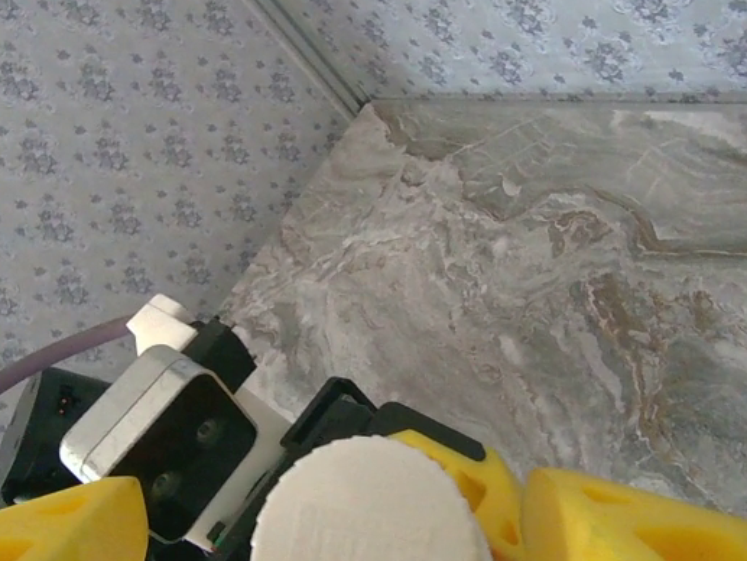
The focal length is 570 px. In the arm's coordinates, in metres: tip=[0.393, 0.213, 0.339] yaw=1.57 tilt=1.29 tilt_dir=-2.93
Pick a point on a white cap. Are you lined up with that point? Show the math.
White cap: at (372, 538)
Spot straight below the gripper: below the picture
Offset right in the picture ≈ 0.013 m
Offset up in the picture ≈ -0.012 m (as if seen from straight overhead; perspective puts the point's pixel above the landing spot)
Picture right, in the arm's axes = (cos(yaw), sin(yaw)) = (cos(1.57), sin(1.57)) = (0.001, 1.000)
Picture up, in the arm's axes = (-sin(yaw), cos(yaw)) = (-1.000, 0.001)
Move = offset right × picture right + offset up × picture up = 0.013 × (0.001, 1.000) + (-0.012) × (-1.000, 0.001) = (0.012, 0.013) m
New position = tip + move = (0.393, 0.213) + (0.012, 0.013) = (0.405, 0.226) m
Length of the move = √(0.012² + 0.013²) = 0.018 m
Lined up (within 0.02 m)? 0.018 < 0.02, so yes
